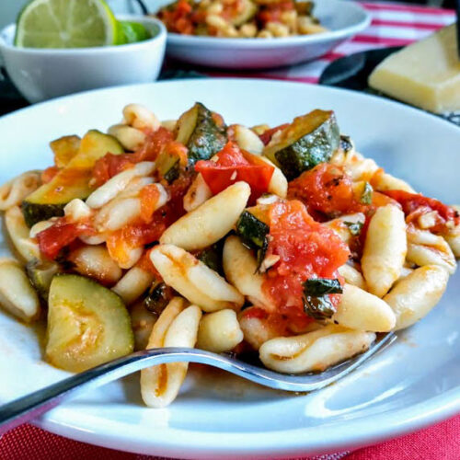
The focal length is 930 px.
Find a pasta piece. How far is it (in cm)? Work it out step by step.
Location: (314, 350)
Edges: (260, 359), (374, 338)
Apparent size = √((374 - 260)² + (359 - 338)²) = 116 px
Physical size ≈ 3.0 cm
Distance from the camera = focal length · physical size / apparent size = 930 · 3.0 / 116 = 24.1 cm
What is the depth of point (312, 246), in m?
0.250
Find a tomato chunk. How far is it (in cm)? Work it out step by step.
Location: (299, 254)
Edges: (295, 310), (303, 204)
Apparent size = √((303 - 295)² + (310 - 204)²) = 106 px
Physical size ≈ 2.8 cm
Distance from the camera = focal length · physical size / apparent size = 930 · 2.8 / 106 = 24.6 cm
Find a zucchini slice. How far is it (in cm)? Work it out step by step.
Location: (69, 179)
Edges: (27, 224), (111, 136)
Apparent size = √((111 - 27)² + (224 - 136)²) = 122 px
Physical size ≈ 3.8 cm
Distance from the camera = focal length · physical size / apparent size = 930 · 3.8 / 122 = 29.0 cm
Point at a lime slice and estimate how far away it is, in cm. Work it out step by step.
Location: (133, 31)
Edges: (120, 26), (150, 37)
Apparent size = √((150 - 120)² + (37 - 26)²) = 32 px
Physical size ≈ 1.5 cm
Distance from the camera = focal length · physical size / apparent size = 930 · 1.5 / 32 = 43.6 cm
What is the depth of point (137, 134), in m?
0.302
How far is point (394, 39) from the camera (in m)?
0.549
